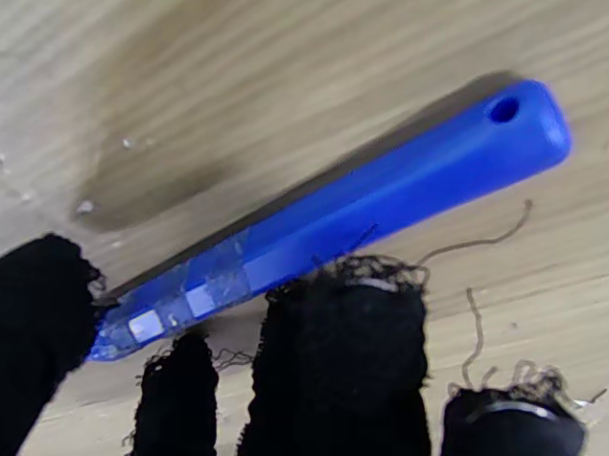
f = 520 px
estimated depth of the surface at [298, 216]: 9.5cm
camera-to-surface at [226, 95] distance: 8.3cm
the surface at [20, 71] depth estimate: 7.8cm
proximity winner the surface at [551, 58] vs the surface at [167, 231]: the surface at [551, 58]
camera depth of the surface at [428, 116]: 8.9cm
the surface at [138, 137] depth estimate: 8.8cm
